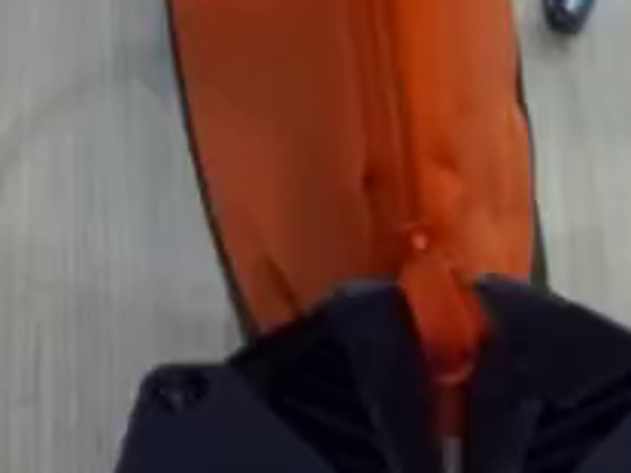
The surface at <204, 401> vs the surface at <59, 332>: is the first one farther from the camera?

no

What's the camera depth reading for the surface at <177, 389>?

around 14.6 centimeters

What's the distance to the surface at <89, 53> from the camera position?

around 30.6 centimeters

How far back from the lens is the surface at <165, 62>?

around 30.6 centimeters

